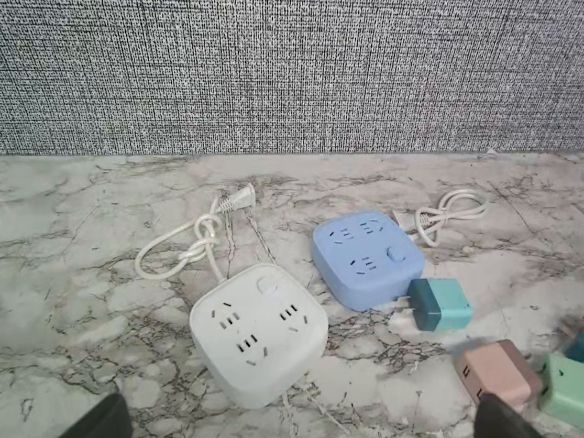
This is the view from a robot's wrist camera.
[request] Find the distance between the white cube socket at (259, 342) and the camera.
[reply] 276mm.
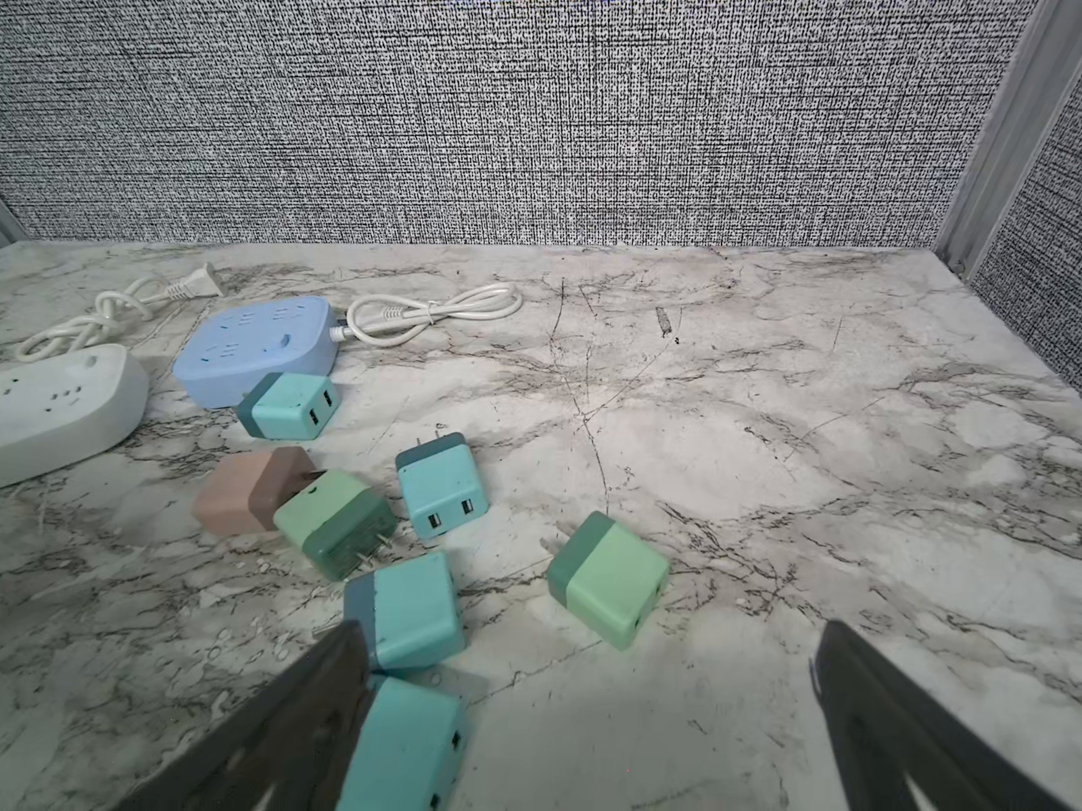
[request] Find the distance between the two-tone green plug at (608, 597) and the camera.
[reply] 200mm.
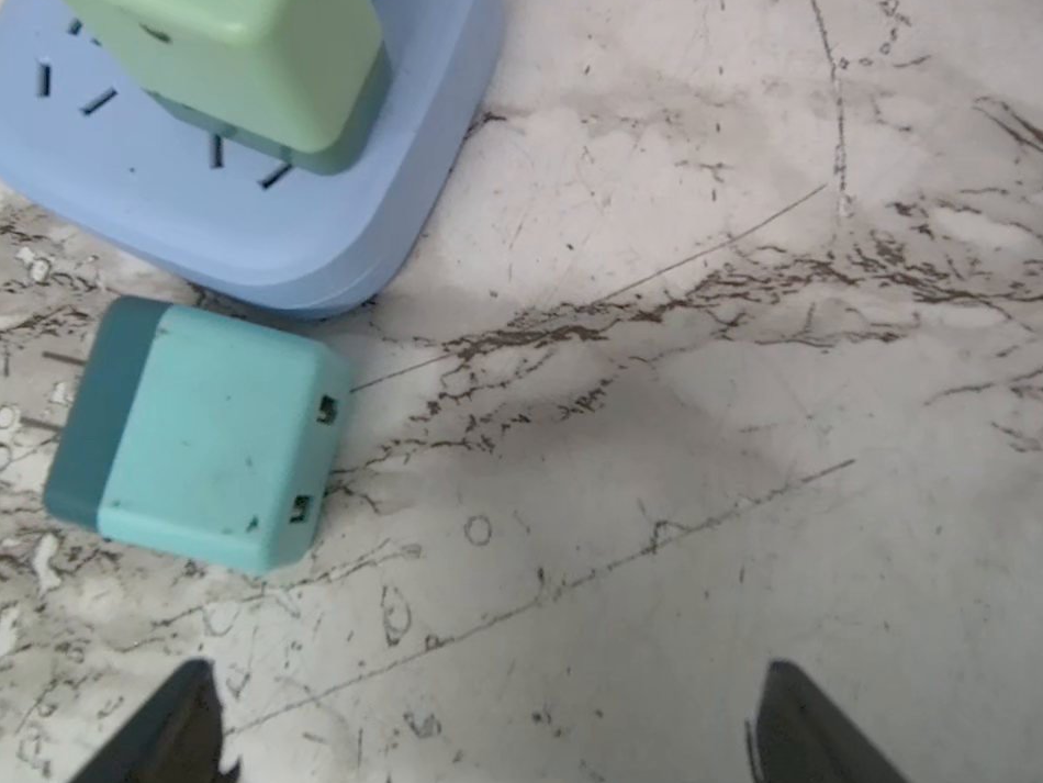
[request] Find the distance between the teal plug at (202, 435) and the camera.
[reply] 134mm.
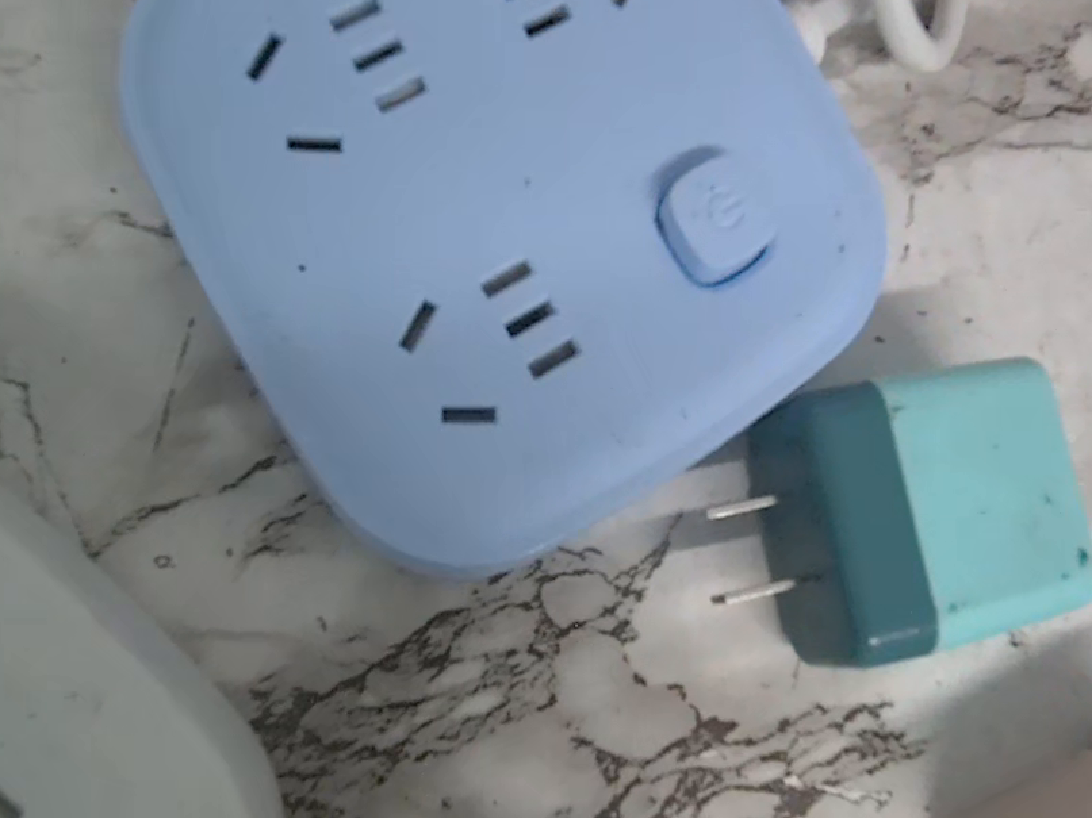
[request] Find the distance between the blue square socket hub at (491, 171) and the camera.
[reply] 131mm.
